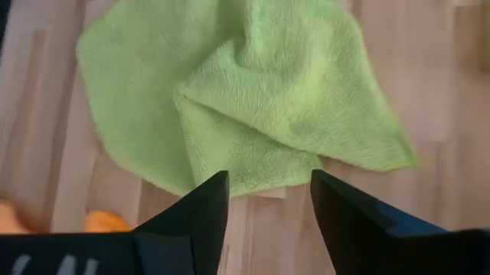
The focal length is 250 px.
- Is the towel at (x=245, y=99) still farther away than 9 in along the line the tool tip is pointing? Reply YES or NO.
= NO.
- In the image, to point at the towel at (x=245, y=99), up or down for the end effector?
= up
